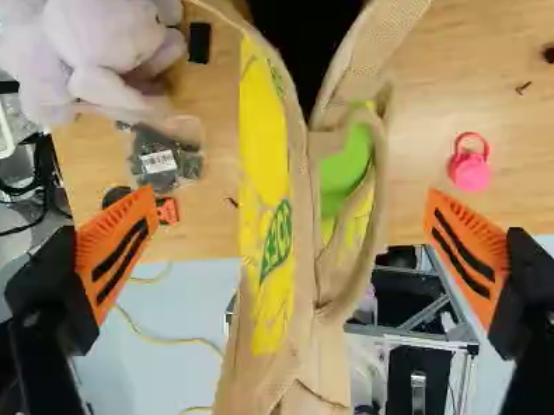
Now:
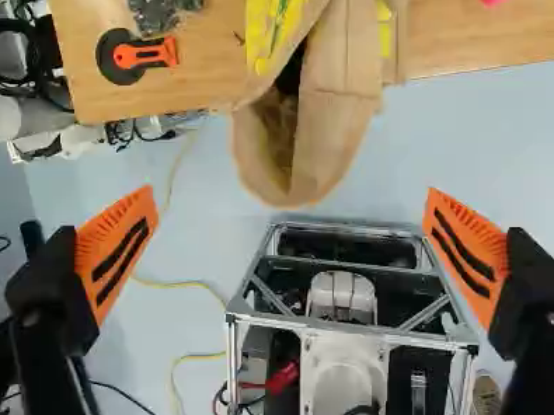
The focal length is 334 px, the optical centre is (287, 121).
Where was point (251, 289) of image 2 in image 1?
hidden
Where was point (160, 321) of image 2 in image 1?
[165, 375]
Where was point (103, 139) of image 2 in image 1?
hidden
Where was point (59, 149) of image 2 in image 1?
hidden
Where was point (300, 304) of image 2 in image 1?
hidden
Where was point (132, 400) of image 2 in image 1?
out of view
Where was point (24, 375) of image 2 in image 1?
on the gripper
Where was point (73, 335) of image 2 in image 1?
on the gripper
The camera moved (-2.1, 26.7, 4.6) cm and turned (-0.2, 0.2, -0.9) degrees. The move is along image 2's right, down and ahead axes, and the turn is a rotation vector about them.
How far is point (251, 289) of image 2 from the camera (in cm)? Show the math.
Same point in image 1: hidden, so can't triangulate
Depth by eye ~ 82.0 cm
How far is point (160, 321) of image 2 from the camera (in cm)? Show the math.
Same point in image 1: (165, 375)
Lens distortion: small
Corrected for the turn = (165, 375) rotated by (0.2, -0.2, 0.9) degrees = (160, 372)
Shift in y = 372 - 321 = 51 px
Pixels from centre = 372 - 121 = 251 px
Depth = (focal length * move down - pixels from centre * move ahead) / shift = (334 * 26.7 - 251 * 4.6) / 51 = (8917.8 - 1154.6) / 51 = 7763.2 / 51 = 152.2 cm
